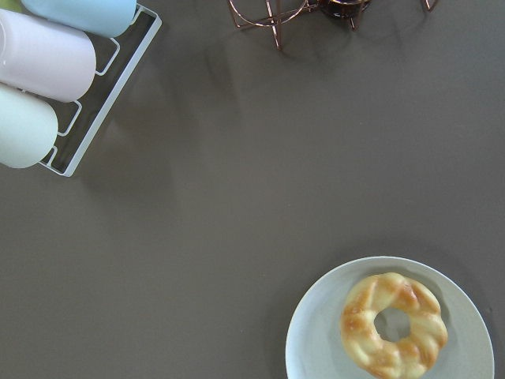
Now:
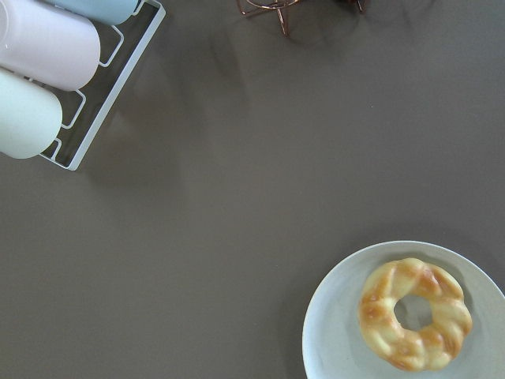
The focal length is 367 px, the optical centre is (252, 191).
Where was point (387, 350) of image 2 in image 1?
[366, 360]
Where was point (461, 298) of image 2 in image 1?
[437, 313]
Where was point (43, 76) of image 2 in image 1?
[39, 89]
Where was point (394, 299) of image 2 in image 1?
[375, 312]
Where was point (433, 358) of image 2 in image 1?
[409, 369]
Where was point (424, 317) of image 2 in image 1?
[402, 329]
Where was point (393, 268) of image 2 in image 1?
[374, 282]
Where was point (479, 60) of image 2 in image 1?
[466, 80]
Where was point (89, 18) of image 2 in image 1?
[85, 31]
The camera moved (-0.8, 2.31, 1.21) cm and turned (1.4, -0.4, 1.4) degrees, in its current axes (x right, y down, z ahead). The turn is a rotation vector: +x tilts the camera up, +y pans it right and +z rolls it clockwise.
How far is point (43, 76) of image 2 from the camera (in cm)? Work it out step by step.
Same point in image 1: (39, 89)
Lens distortion: small
With the camera's turn undone = (39, 89) rotated by (-1.4, 0.4, -1.4) degrees = (41, 104)
Shift in y = 104 − 76 = 28 px
Pixels from centre = 104 − 191 = -87 px
Depth = (focal length × move down − pixels from centre × move ahead) ÷ shift = (367 × 2.31 − (-87) × 1.21) ÷ 28 = (847.77 − (-105.27)) ÷ 28 = 953.04 ÷ 28 = 34.0 cm
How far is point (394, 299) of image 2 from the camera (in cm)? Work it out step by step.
Same point in image 1: (375, 312)
Lens distortion: small
With the camera's turn undone = (375, 312) rotated by (-1.4, 0.4, -1.4) degrees = (382, 319)
Shift in y = 319 − 299 = 20 px
Pixels from centre = 319 − 191 = 128 px
Depth = (focal length × move down − pixels from centre × move ahead) ÷ shift = (367 × 2.31 − 128 × 1.21) ÷ 20 = (847.77 − 154.88) ÷ 20 = 692.89 ÷ 20 = 34.6 cm
